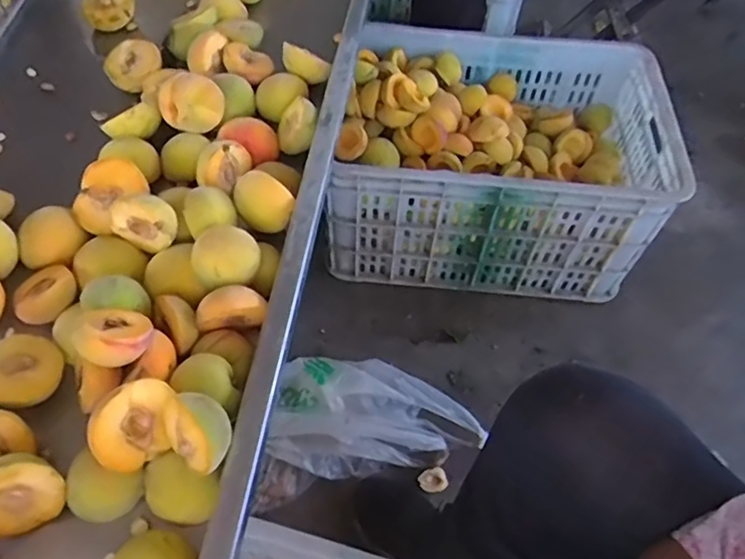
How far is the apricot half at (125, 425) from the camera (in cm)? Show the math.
Edge pixels: (134, 380), (133, 472)
Real size: about 6.4 cm
Apparent size = sqrt((134 - 133)^2 + (472 - 380)^2) = 92 px
Focal length: about 580 px
Depth = focal length * real size / apparent size = 580 * 6.4 / 92 = 40.3 cm
